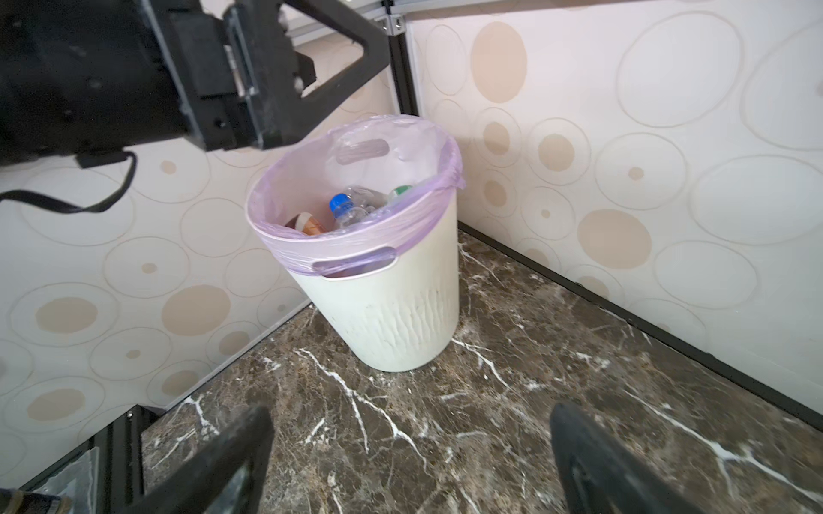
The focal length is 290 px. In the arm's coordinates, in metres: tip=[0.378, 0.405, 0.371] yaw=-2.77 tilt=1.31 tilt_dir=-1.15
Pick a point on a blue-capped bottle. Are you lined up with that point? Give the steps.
Blue-capped bottle: at (345, 209)
Going straight down, the gripper lands: below the picture
Offset right in the picture: about -0.104 m
Offset up in the picture: about 0.294 m
Picture right, in the arm's axes = (cos(yaw), sin(yaw)) = (cos(-2.77), sin(-2.77)) = (-0.932, -0.363)
Picture up, in the arm's axes = (-sin(yaw), cos(yaw)) = (0.363, -0.932)
Move = offset right * picture right + offset up * picture up = -0.104 * (-0.932, -0.363) + 0.294 * (0.363, -0.932) = (0.204, -0.236) m
New position = tip + move = (0.378, 0.405) + (0.204, -0.236) = (0.582, 0.169) m
Length of the move = sqrt(0.204^2 + (-0.236)^2) = 0.312 m
Lined up (within 0.02 m)? 0.312 >= 0.02, so no
